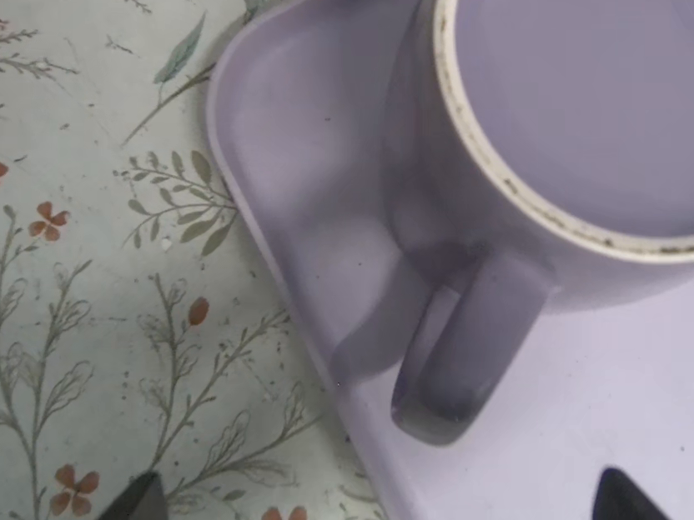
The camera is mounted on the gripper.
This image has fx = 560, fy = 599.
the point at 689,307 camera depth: 17.2 centimeters
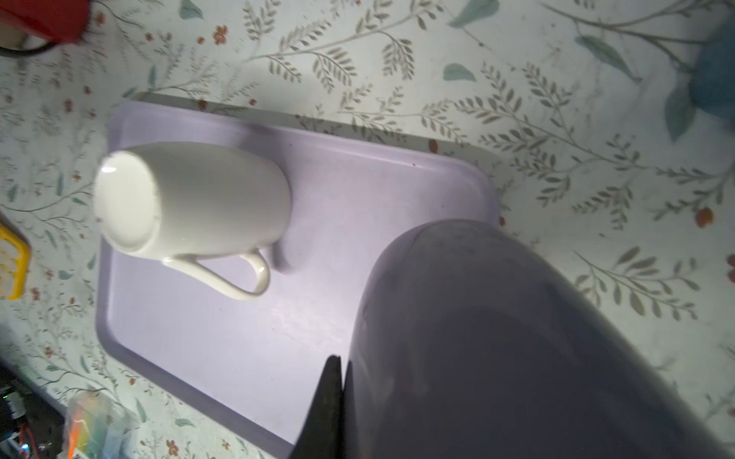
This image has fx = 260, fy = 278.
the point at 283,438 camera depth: 24.1 centimeters
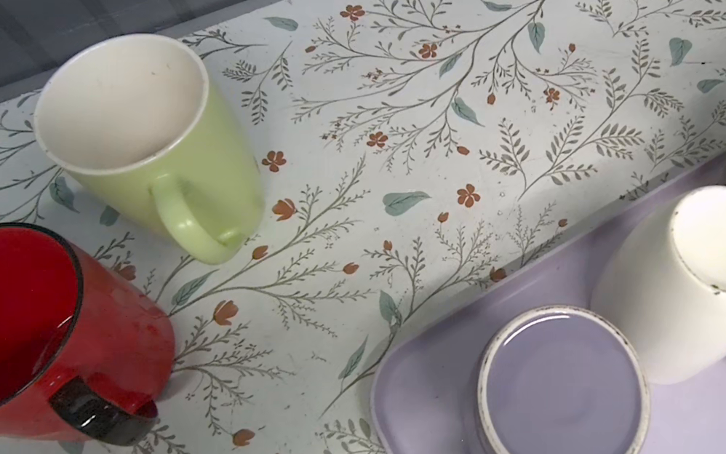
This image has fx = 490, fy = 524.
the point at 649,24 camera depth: 37.8 centimeters
